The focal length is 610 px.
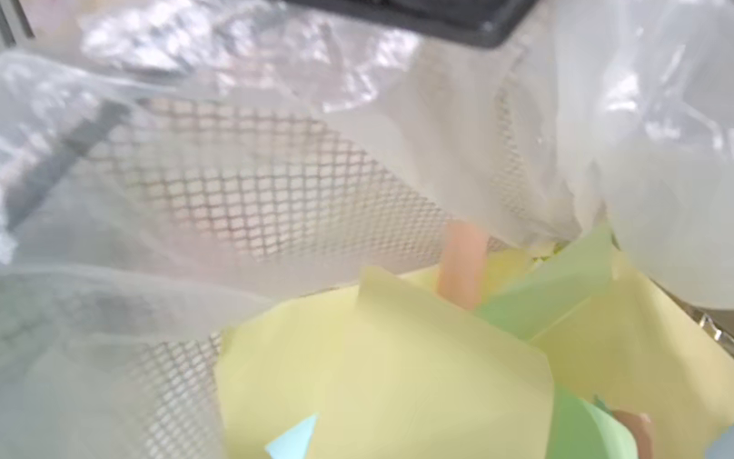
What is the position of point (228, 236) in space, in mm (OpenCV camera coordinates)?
(-28, 1, 133)

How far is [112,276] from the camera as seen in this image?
0.122m

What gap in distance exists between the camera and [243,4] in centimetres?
9.3

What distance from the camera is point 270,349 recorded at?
0.167 m

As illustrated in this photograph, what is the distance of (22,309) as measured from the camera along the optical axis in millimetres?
116

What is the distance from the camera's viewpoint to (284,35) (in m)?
0.094

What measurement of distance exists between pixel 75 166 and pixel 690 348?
156mm

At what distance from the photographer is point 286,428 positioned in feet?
0.556

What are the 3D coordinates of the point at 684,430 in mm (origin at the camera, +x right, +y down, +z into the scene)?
(87, 51, 156)

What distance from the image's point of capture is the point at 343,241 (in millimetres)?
153

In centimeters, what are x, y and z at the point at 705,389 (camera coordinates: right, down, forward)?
(9.4, 4.1, 15.8)

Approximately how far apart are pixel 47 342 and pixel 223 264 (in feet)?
0.111

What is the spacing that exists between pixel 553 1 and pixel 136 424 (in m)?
0.129

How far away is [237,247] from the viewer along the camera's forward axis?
0.136m

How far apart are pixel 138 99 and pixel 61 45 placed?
0.012 m

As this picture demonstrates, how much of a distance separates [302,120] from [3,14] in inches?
21.03

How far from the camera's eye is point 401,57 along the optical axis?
3.68 inches

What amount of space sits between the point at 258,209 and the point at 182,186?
0.058 ft
